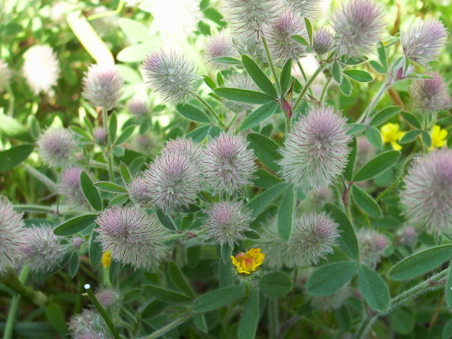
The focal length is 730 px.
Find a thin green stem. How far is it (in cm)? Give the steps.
Location: (271, 66)
Edges: (262, 34), (281, 97)
Span in the image = sqrt((281 - 262)**2 + (97 - 34)**2) = 66 px
True span ~ 1.5 cm
Distance from the camera = focal length * true span / span in the image = 730 * 1.5 / 66 = 16.6 cm
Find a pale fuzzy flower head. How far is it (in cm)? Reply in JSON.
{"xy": [438, 190], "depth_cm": 14.4}
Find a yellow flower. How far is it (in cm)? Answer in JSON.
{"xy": [248, 260], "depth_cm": 16.9}
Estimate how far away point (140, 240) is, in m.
0.163
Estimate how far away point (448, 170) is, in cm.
14.1
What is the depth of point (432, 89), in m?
0.191
